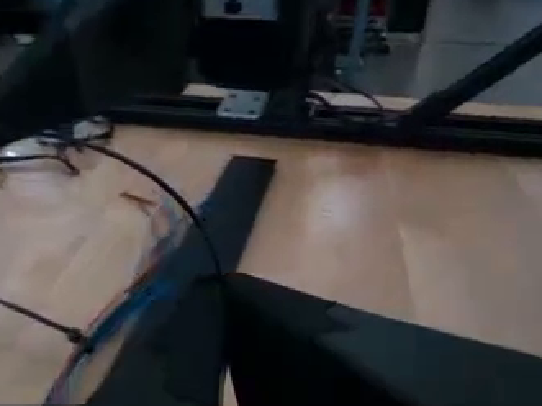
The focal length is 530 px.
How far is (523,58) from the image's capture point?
0.59 meters

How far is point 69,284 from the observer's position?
0.38 metres

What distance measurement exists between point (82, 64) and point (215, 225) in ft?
1.02

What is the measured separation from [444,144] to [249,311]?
23.08 inches

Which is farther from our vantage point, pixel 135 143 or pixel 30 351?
pixel 135 143

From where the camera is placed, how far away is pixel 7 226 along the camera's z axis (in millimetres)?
436

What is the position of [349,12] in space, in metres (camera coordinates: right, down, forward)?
(0.461, -1.168, 3.375)

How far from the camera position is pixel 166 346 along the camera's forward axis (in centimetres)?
7.1

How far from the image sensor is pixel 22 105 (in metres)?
0.14

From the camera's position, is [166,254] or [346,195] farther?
[346,195]

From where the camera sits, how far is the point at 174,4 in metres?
0.18

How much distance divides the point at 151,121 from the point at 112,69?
0.50 meters

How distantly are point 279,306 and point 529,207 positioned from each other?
0.51 m

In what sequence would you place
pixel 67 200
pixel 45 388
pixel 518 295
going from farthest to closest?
1. pixel 67 200
2. pixel 518 295
3. pixel 45 388

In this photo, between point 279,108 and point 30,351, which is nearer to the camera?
point 30,351

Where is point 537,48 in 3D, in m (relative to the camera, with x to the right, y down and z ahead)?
(0.265, -0.157, 0.589)

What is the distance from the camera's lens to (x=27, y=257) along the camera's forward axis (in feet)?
1.31

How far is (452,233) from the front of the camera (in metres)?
0.48

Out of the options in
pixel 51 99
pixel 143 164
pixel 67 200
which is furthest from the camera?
pixel 143 164

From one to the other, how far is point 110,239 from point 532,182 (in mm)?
425

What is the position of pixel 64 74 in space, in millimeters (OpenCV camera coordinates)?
(-59, -37, 143)

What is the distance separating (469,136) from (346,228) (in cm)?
23.7

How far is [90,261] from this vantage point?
1.327 feet
